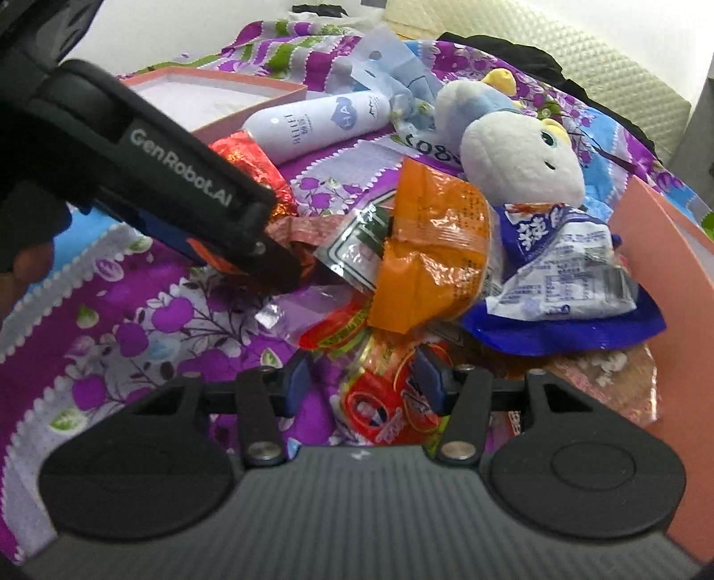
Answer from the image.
The camera is separated from the point at column 626, row 324 by 12 centimeters.
The point at column 269, row 321 sits 18 centimeters from the camera.
Taking depth into account, the point at column 626, row 324 and the point at column 342, row 221 are 17 centimeters apart.
The estimated depth of the point at column 230, row 172 from the camera is 8 centimeters.
The distance from the camera to the point at column 634, row 242 comes out to 20 centimeters.
In this image, the depth of the point at column 342, row 221 is roughly 20 centimeters.
